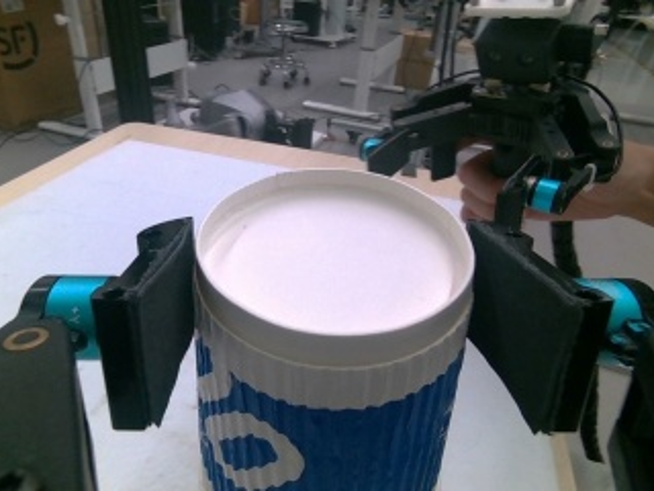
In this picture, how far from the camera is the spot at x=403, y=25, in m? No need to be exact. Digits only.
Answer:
3.36
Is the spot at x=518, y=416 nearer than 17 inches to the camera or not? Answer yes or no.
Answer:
Yes
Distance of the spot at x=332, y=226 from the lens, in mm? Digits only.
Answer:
109
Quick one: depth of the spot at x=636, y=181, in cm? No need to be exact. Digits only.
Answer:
31
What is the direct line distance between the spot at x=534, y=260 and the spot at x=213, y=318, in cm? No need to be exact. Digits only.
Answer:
6
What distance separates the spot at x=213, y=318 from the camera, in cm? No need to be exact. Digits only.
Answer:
9
